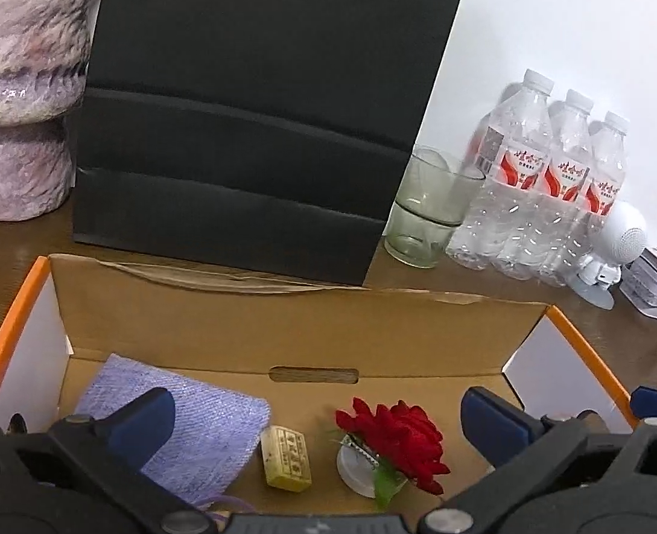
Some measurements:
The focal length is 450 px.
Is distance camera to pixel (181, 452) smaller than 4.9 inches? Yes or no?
No
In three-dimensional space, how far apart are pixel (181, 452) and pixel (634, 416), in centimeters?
25.8 centimeters
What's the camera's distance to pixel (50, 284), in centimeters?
20.0 centimeters
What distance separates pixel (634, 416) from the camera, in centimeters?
21.6 centimeters
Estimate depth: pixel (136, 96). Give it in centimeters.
29.0 centimeters
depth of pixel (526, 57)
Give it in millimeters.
416 millimeters
